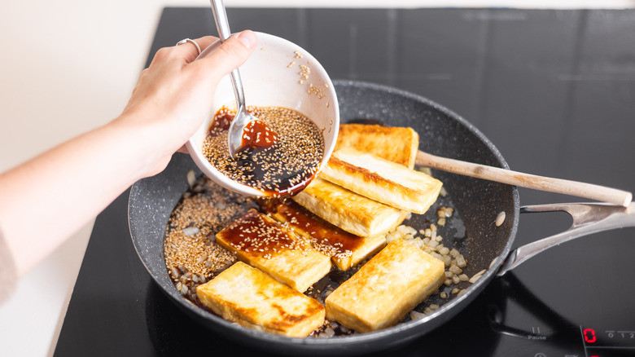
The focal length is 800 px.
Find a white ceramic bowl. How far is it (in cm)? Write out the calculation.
Location: (275, 91)
Edge pixels: (194, 160), (319, 63)
Span in the image = √((319 - 194)² + (160 - 63)²) = 158 px
Real span ≈ 11.6 cm
Distance from the camera = focal length × real span / span in the image = 800 × 11.6 / 158 = 58.7 cm
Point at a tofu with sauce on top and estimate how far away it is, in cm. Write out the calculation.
Location: (274, 250)
Edge pixels: (227, 226), (325, 275)
Span in the image = √((325 - 227)² + (275 - 226)²) = 110 px
Real span ≈ 7.7 cm
Distance from the camera = focal length × real span / span in the image = 800 × 7.7 / 110 = 56.0 cm
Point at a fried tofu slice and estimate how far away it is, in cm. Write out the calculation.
Location: (261, 302)
Edge pixels: (198, 286), (323, 322)
Span in the image = √((323 - 198)² + (322 - 286)²) = 130 px
Real span ≈ 8.6 cm
Distance from the camera = focal length × real span / span in the image = 800 × 8.6 / 130 = 52.9 cm
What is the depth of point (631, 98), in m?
0.698
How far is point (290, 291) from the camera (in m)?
0.536
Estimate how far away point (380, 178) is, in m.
0.576
